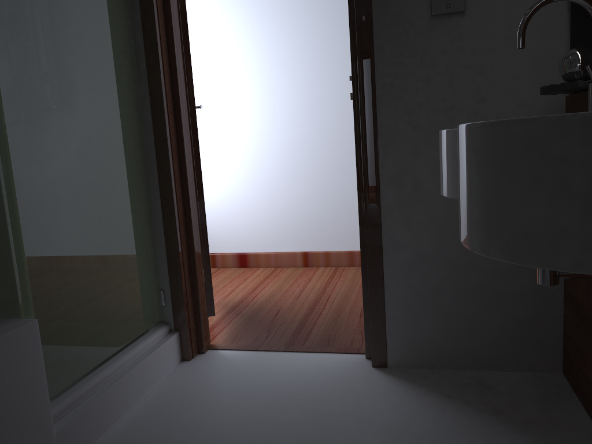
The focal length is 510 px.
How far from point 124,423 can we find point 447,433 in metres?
1.01

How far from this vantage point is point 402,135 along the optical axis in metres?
1.79

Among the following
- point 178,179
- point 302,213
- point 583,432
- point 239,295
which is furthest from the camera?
point 302,213

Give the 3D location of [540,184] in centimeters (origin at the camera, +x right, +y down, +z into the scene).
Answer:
(26, -4, 55)

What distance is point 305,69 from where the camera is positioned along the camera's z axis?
11.1 ft

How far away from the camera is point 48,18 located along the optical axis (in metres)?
1.51

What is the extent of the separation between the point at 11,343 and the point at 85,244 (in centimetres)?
45

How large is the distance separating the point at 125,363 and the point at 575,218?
1622mm

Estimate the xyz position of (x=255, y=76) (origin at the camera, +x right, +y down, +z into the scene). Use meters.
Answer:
(-0.27, -0.99, 3.48)

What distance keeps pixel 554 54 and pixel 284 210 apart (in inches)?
86.2

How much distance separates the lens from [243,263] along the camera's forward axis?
370 cm

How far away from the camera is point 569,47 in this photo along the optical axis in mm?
1631

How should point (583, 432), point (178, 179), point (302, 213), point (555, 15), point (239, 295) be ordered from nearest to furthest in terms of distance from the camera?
point (583, 432)
point (555, 15)
point (178, 179)
point (239, 295)
point (302, 213)

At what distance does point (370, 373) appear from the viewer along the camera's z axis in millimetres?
1901

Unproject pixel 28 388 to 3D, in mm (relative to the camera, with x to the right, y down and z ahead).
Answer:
(-681, 423, 1303)

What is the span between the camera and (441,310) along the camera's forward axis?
1.86m

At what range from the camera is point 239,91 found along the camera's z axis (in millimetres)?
3525

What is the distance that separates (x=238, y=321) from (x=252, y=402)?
84 cm

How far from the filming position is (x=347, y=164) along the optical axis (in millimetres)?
3434

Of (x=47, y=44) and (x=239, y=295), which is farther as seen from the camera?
(x=239, y=295)

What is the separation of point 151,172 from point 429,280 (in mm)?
1143

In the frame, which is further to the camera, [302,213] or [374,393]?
[302,213]

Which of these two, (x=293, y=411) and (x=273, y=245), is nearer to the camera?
(x=293, y=411)
